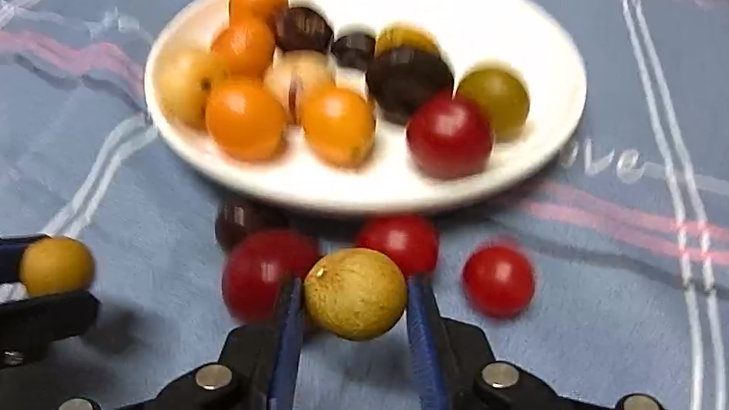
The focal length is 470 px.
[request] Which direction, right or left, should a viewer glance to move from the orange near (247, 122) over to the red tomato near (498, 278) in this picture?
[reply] right
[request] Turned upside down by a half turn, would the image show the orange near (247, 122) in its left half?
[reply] no
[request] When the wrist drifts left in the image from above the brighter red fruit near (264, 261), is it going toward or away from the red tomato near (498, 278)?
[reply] away from
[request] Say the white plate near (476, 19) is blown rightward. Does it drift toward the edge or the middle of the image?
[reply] the edge
